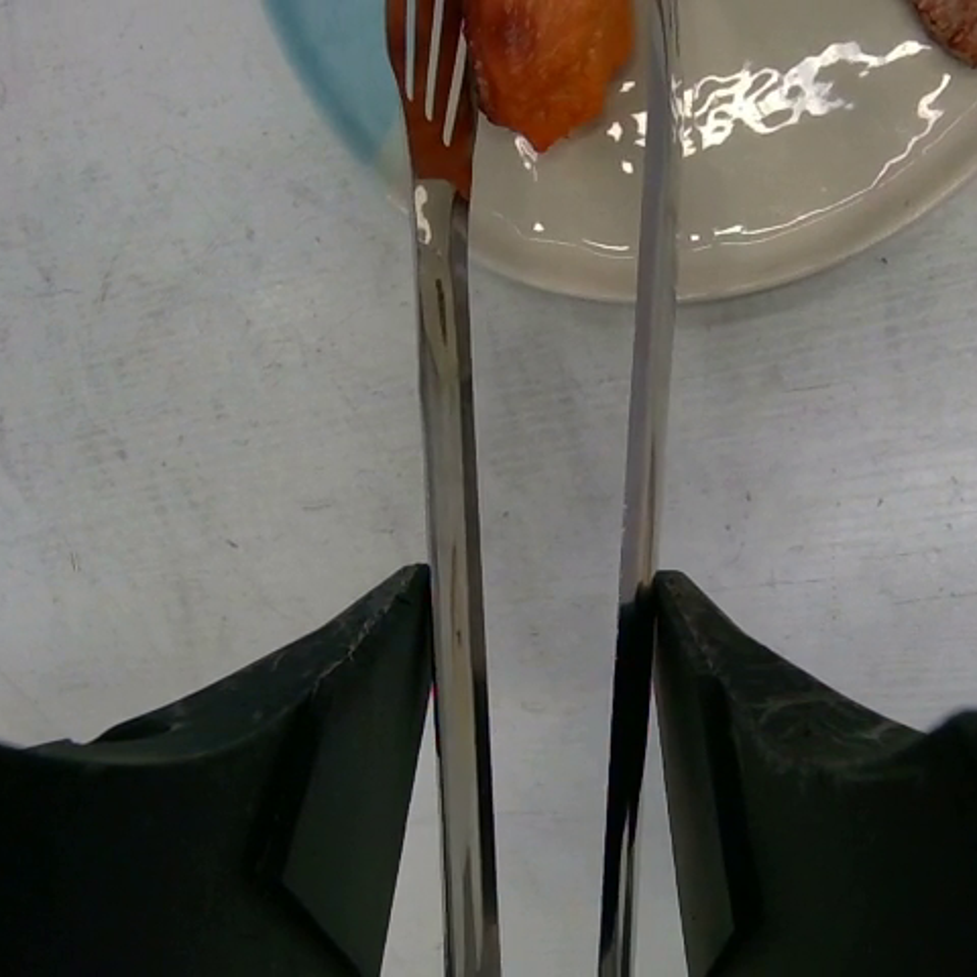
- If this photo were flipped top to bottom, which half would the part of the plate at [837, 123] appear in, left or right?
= right
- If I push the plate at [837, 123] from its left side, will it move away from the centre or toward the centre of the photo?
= away from the centre
